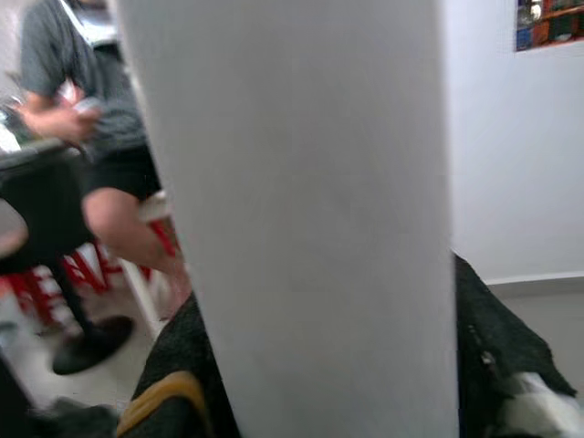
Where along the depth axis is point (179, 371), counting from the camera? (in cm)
Roughly 6.0 cm.
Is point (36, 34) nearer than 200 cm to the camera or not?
yes
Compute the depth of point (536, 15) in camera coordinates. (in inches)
36.1 in or so.
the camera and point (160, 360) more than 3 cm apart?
yes
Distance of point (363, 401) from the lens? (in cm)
5.8 cm from the camera.
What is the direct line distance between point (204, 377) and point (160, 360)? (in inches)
My estimate is 0.3 in.
